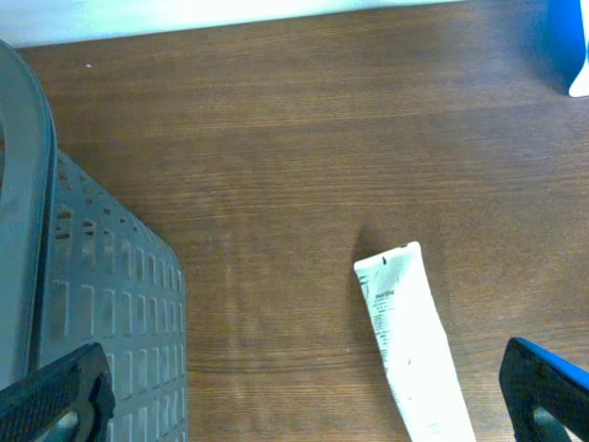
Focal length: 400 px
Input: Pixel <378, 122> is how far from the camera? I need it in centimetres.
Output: 45.1 centimetres
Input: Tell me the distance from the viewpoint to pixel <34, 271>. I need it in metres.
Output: 0.147 metres
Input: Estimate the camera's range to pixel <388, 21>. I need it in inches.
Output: 19.0 inches
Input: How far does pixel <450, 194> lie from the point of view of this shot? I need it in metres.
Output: 0.418 metres
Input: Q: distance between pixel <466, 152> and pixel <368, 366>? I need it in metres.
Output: 0.249 metres
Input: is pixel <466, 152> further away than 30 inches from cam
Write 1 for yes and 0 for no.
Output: 0
